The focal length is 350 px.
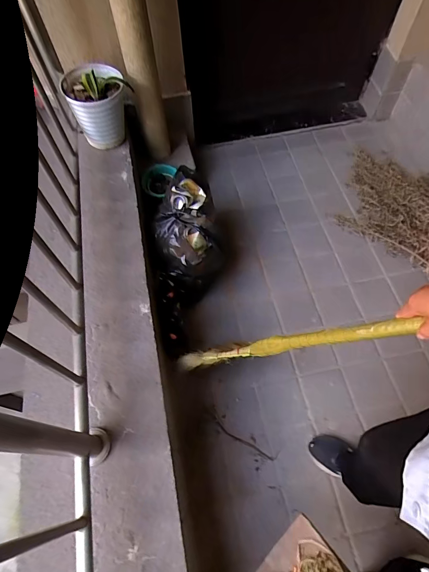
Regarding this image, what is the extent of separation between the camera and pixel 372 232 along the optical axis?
5.085 feet

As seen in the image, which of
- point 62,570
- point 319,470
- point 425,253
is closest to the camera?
point 62,570

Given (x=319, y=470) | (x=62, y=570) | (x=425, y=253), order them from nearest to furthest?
(x=62, y=570) → (x=319, y=470) → (x=425, y=253)

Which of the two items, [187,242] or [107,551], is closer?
[107,551]

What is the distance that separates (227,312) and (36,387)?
69.2cm

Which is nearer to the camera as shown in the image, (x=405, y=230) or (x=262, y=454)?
(x=262, y=454)

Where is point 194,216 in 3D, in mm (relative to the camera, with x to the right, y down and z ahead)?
(-72, -255, 1286)

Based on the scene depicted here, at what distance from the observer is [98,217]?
3.996ft

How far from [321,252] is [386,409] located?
0.670 m

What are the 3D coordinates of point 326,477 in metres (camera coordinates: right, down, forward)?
(0.351, 0.599, 1.098)

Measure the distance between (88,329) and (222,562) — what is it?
0.775 m

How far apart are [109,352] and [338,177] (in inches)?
56.31

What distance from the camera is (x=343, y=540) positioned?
1.029 metres

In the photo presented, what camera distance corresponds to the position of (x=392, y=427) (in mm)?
735

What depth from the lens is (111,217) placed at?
1.187m

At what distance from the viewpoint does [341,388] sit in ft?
4.130

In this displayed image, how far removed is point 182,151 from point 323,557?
1.625 metres

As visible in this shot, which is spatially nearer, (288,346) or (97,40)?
(288,346)

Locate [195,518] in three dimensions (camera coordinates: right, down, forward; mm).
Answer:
(-57, 709, 1070)

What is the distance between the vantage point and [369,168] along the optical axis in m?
1.787

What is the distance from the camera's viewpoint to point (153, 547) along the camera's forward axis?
78.1cm

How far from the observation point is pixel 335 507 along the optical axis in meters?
1.065

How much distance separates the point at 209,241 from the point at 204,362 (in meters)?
0.428
